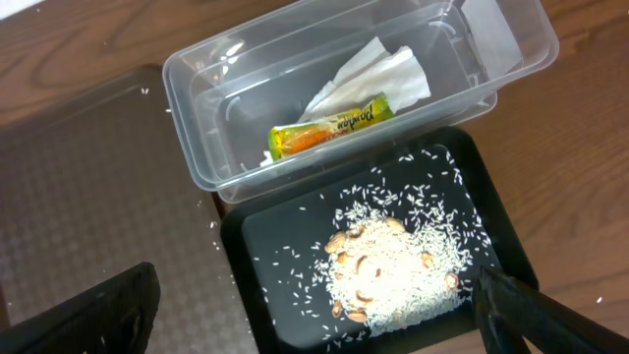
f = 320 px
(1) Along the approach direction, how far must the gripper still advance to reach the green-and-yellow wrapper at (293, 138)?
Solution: around 24.4 centimeters
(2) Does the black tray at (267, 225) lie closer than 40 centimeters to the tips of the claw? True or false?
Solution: true
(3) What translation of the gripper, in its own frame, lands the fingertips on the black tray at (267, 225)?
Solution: left 5.0 centimeters, down 12.7 centimeters, forward 22.9 centimeters
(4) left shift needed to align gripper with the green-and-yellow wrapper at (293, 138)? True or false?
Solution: true
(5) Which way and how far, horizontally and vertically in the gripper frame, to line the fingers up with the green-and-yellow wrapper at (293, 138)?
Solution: left 2.1 centimeters, down 3.0 centimeters
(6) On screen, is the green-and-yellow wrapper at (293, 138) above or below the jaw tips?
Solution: above
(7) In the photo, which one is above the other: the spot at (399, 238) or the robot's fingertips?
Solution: the spot at (399, 238)
